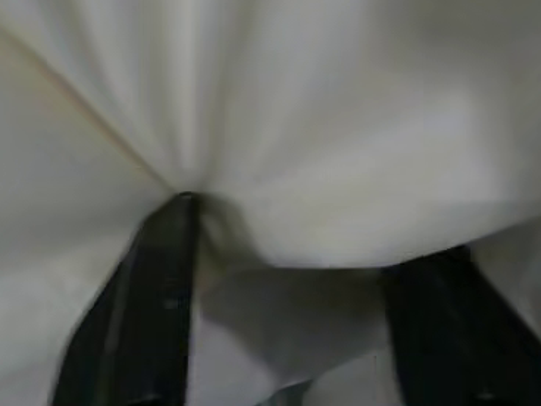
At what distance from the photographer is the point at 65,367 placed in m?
0.076

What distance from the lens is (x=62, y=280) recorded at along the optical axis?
10.5 centimetres

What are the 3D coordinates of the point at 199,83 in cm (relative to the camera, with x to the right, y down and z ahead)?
(-1.0, -1.7, 8.7)

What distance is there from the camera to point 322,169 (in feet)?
0.275

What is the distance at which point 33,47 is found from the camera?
0.269ft

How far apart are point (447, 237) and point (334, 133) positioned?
0.020 meters

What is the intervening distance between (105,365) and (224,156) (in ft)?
0.111

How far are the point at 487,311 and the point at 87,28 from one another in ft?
0.212

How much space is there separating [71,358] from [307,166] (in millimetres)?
40

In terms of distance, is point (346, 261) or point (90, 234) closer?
point (346, 261)

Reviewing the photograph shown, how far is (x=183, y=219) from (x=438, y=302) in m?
0.034

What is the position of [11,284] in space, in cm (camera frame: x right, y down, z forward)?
(-4.5, 1.4, 10.4)

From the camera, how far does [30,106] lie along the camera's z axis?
8.8cm

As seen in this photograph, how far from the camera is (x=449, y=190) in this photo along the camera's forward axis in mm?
74

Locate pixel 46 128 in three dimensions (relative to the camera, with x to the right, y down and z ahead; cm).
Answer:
(-3.4, -1.1, 9.0)

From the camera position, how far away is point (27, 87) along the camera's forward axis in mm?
87

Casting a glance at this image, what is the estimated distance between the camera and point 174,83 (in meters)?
0.087

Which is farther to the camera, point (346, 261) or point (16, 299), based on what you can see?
point (16, 299)

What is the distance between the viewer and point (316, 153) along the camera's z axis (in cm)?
8.4
